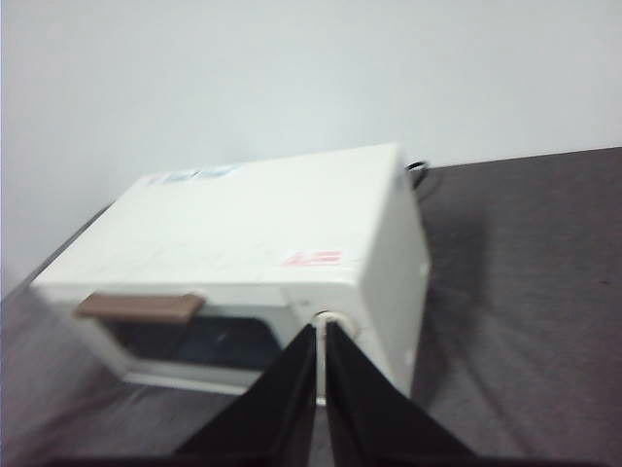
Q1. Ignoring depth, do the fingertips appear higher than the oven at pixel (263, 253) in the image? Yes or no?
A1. No.

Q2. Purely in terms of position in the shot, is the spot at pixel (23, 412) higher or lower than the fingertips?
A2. The spot at pixel (23, 412) is lower in the shot.

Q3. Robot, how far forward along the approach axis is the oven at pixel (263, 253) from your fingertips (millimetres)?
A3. The remaining forward travel before the fingers are even with the oven at pixel (263, 253) is 231 mm.

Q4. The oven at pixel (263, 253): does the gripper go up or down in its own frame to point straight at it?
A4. For pointing at the oven at pixel (263, 253), the required vertical shift in gripper coordinates is down.

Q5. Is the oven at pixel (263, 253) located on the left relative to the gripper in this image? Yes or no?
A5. yes

